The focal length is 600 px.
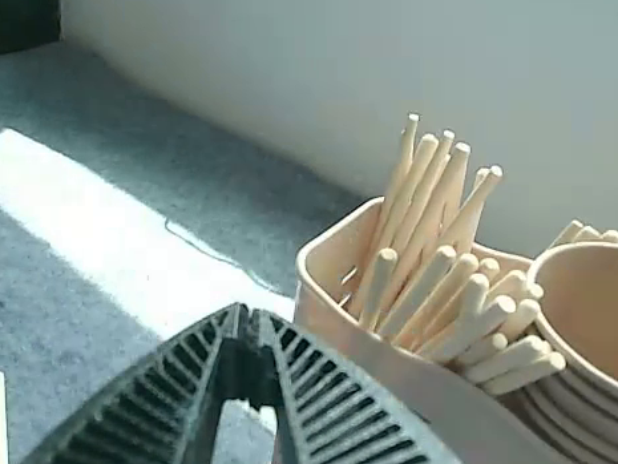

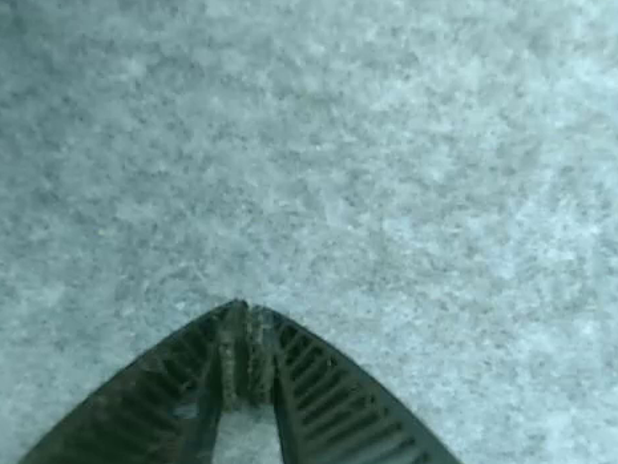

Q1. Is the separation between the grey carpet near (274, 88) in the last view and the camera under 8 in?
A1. yes

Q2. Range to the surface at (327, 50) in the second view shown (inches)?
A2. 4.5

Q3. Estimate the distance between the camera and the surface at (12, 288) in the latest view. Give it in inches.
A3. 4.5

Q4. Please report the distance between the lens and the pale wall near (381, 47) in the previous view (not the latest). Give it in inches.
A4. 18.6

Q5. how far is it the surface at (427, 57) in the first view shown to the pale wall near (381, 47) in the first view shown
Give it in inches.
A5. 1.5

